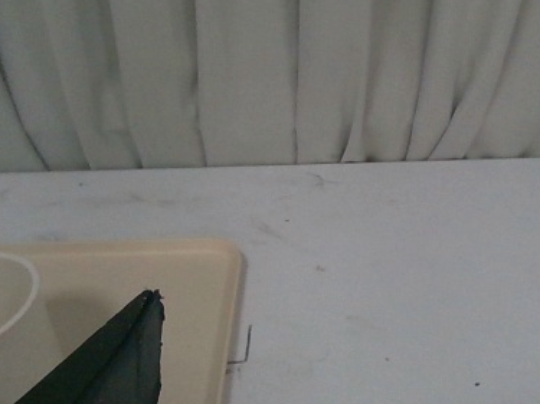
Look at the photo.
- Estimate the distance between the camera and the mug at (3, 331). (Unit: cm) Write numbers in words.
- Thirty-two centimetres.
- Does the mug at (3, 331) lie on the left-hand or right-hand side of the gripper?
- Left.
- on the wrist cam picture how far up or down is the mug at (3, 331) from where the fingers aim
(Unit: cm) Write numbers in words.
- Down: seventeen centimetres.
